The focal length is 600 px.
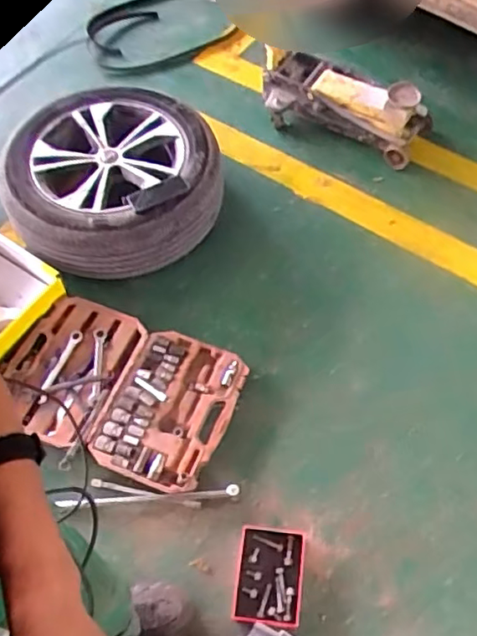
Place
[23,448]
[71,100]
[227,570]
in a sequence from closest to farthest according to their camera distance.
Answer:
[23,448]
[227,570]
[71,100]

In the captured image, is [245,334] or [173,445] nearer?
[173,445]

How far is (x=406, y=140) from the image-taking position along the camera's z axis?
71.49 inches

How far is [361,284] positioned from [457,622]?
2.767 feet

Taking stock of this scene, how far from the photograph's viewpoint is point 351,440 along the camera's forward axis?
144.2 centimetres

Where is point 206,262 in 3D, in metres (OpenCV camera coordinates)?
(-0.087, -0.151, 1.641)

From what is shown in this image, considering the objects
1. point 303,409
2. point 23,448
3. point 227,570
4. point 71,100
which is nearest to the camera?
point 23,448

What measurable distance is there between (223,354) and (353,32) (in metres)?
1.096

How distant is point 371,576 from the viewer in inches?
50.21

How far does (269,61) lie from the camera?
1.839 m

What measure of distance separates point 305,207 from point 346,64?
572 millimetres

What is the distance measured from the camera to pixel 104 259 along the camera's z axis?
1.548m

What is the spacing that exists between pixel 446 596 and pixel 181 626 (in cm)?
57.8

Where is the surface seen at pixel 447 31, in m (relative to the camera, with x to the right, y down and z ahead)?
(0.626, -0.858, 1.797)

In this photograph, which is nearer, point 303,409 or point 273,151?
point 303,409

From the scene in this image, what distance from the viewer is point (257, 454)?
141.8 centimetres

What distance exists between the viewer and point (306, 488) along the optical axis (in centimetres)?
137.7

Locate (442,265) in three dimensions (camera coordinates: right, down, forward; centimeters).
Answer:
(57.9, -14.8, 168.4)

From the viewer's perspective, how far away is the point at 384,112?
1719mm

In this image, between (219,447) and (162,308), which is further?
(162,308)

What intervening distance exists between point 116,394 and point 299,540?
55.1 cm

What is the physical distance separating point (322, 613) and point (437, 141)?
1387 millimetres

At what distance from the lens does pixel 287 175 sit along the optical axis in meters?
1.847
